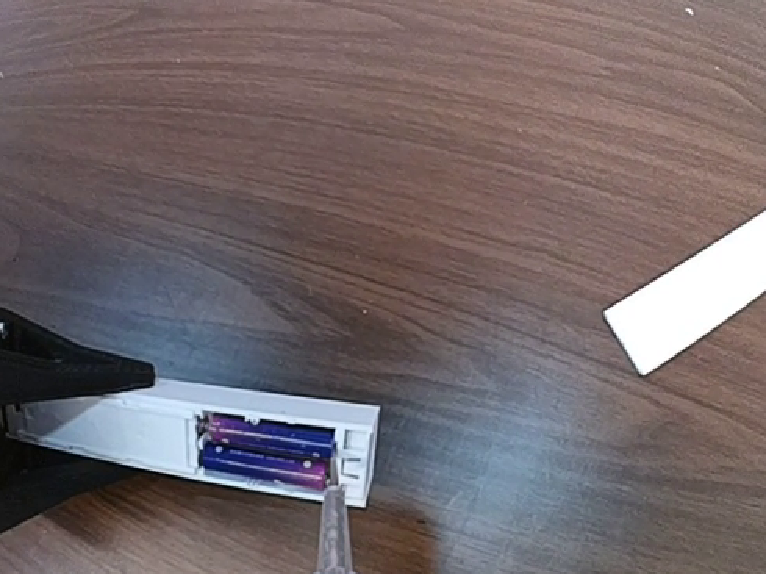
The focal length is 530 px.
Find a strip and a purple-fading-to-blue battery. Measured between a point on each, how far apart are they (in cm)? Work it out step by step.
Strip: pixel (668, 315), depth ~ 18.0 cm
Purple-fading-to-blue battery: pixel (219, 459), depth ~ 17.3 cm
Gap across the image ~ 17.8 cm
Depth gap = 18.0 - 17.3 = 0.7 cm
Straight-line distance = sqrt(gap across the image**2 + depth gap**2) = sqrt(17.8**2 + 0.7**2) = 17.8 cm
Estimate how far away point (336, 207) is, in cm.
22.5
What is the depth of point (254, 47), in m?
0.271
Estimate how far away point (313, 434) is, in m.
0.167
